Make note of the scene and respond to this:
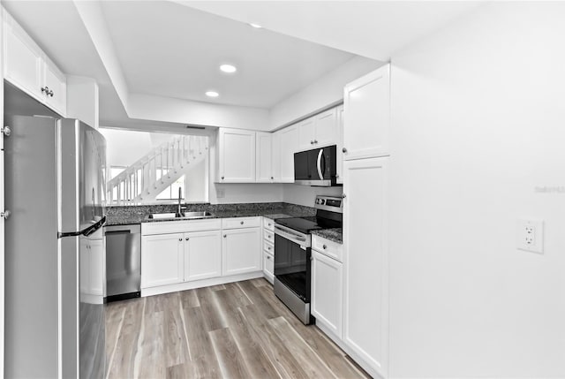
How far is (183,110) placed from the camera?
342 centimetres

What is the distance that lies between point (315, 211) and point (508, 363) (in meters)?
2.48

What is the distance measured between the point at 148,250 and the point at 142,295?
1.71ft

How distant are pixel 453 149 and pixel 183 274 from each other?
3040 mm

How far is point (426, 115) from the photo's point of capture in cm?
143

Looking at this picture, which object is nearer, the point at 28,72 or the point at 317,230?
the point at 28,72

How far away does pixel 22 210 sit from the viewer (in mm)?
1139

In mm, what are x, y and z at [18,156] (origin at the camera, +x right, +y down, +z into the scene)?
(-1092, -135, 1134)

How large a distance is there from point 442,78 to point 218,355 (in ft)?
7.59

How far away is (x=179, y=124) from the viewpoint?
354 cm

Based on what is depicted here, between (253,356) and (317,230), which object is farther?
(317,230)

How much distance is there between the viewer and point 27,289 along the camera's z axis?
3.81ft

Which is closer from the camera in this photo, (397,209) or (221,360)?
(397,209)

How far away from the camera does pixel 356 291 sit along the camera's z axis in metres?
1.93

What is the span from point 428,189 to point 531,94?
563 mm

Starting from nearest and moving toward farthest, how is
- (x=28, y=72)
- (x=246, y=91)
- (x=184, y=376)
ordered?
(x=28, y=72), (x=184, y=376), (x=246, y=91)

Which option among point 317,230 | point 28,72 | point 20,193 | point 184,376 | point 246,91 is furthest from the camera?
point 246,91

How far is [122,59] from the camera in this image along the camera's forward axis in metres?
2.28

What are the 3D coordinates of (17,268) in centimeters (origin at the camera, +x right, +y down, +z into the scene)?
(-111, 33, 114)

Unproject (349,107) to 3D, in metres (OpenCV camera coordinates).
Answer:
(0.49, -0.60, 2.01)

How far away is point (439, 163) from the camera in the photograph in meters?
1.37

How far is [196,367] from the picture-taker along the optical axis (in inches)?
76.3

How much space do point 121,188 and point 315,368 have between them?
366 centimetres
